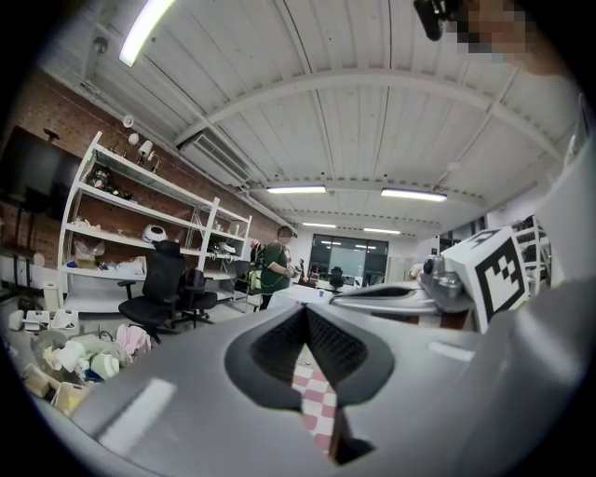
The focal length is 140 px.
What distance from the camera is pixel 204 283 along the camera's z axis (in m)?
1.71

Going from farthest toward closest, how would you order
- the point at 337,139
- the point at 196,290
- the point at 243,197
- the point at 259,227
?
1. the point at 259,227
2. the point at 243,197
3. the point at 337,139
4. the point at 196,290

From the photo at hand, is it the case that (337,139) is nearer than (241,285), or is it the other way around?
(337,139)

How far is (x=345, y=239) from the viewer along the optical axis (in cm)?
491.1

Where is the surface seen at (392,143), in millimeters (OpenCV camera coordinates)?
(1178, -1190, 1399)

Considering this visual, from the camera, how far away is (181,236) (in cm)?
200.8

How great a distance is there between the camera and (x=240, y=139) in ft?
5.81

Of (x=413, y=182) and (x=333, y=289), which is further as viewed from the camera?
(x=333, y=289)

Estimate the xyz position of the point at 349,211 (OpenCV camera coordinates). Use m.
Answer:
(1.450, -0.742, 3.916)

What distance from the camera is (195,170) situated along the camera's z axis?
6.831 feet

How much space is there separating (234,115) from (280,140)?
70.9 cm

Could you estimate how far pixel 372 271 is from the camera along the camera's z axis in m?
4.65

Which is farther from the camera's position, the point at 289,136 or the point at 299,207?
the point at 299,207

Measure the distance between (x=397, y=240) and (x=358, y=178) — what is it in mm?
3655

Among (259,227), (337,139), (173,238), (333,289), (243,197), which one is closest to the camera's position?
(337,139)

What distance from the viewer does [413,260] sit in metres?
4.35

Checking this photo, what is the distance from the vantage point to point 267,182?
291.3cm

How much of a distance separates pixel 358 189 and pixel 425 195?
1098 mm

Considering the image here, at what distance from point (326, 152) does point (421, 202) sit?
242.1 cm

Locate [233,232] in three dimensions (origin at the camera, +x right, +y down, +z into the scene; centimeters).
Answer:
(-138.9, -10.6, 278.3)

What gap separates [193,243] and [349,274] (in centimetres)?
467.0

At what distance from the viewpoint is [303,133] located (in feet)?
5.20

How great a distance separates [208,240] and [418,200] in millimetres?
4113
